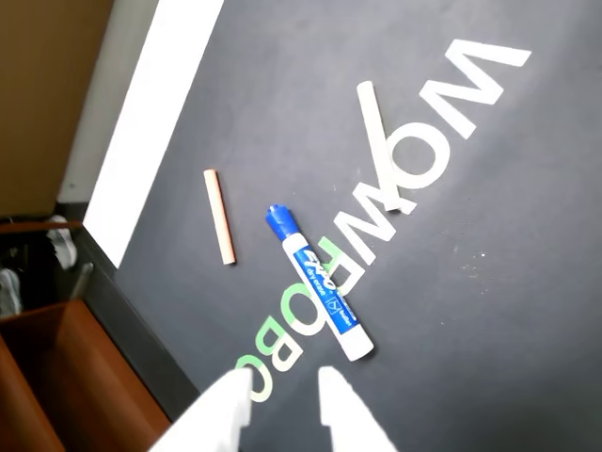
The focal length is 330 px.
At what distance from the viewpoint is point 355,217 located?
0.223 meters

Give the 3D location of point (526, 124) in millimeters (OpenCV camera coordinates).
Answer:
(119, -56, 172)

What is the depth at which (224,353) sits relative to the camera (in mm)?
294

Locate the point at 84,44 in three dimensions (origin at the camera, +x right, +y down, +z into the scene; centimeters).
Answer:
(-24.6, -21.3, 37.2)

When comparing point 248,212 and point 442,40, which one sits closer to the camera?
point 442,40

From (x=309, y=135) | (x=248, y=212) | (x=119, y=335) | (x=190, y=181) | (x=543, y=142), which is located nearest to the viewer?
(x=543, y=142)

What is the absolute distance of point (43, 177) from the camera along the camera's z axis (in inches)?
16.99

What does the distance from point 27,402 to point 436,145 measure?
1624 mm

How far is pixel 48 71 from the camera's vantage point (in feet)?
1.184

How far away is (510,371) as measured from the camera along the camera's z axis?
7.29 inches

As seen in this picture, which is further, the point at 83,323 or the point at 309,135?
the point at 83,323

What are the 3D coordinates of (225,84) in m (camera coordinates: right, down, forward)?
(-0.061, -0.120, 0.269)

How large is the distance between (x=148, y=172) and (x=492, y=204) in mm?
298

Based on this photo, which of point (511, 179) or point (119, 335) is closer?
point (511, 179)

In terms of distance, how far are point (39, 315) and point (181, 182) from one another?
5.374ft

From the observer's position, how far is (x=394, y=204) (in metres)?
0.203

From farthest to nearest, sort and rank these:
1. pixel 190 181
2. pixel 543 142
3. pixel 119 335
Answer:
pixel 119 335
pixel 190 181
pixel 543 142

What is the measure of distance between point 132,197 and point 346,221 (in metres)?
0.239

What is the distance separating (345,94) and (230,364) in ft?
0.789

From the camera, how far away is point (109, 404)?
137.4 cm

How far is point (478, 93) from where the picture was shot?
7.15 inches

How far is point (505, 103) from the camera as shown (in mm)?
176

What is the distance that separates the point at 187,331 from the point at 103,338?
1.450 meters
